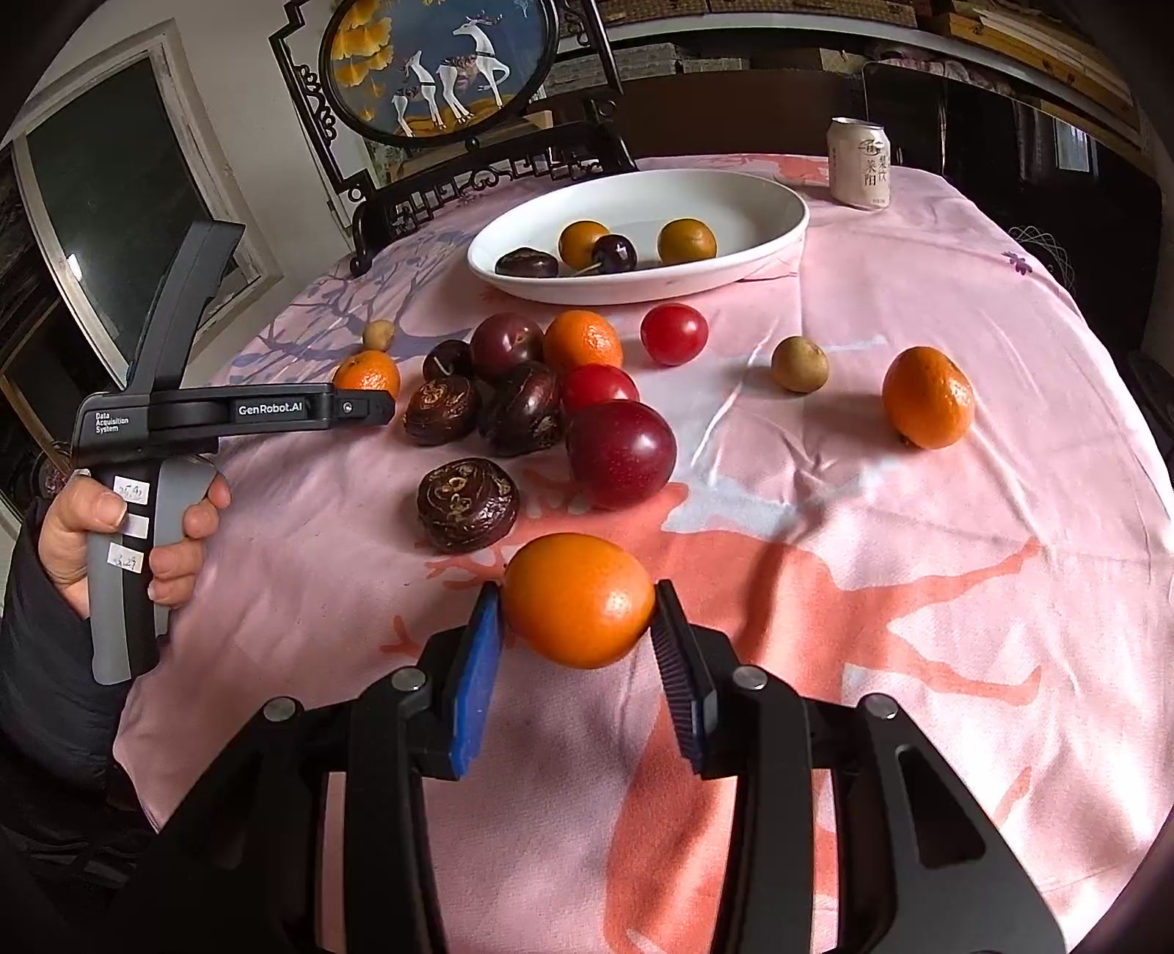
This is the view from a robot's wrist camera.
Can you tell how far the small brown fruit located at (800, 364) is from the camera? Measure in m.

The camera is 0.169 m from the small brown fruit located at (800, 364).

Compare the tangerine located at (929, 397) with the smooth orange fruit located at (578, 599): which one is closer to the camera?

The smooth orange fruit is nearer the lens.

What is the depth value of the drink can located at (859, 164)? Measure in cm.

About 28.0 cm.

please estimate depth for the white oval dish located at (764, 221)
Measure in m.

0.288 m, roughly.

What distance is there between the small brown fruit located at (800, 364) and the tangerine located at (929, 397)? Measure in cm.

About 5.8 cm.

